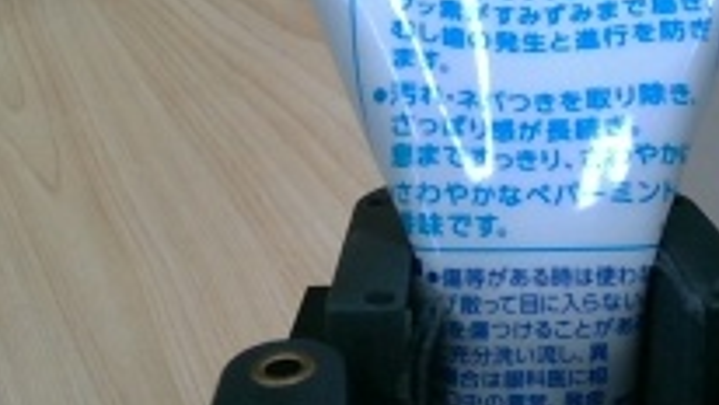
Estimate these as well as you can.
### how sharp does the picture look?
a bit blurry and low-res

### Is the spot at pixel x=514, y=319 more distant from the camera than 0.05 m?
yes

### Say which is more distant from the camera: the spot at pixel x=399, y=399 or the spot at pixel x=68, y=134.
spot at pixel x=68, y=134

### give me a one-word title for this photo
toothpaste

### If you measured straight from the white toothpaste tube at x=539, y=102 to the spot at pixel x=242, y=120 with a ruler, what would you get? Give it in m. Round it. Just the number.
0.24

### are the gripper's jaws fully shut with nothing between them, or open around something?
open around something

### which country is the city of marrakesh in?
morocco

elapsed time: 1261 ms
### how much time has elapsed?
1261 ms

### From the camera's point of view, which is nearer: the white toothpaste tube at x=539, y=102 or the spot at pixel x=75, y=123?
white toothpaste tube at x=539, y=102

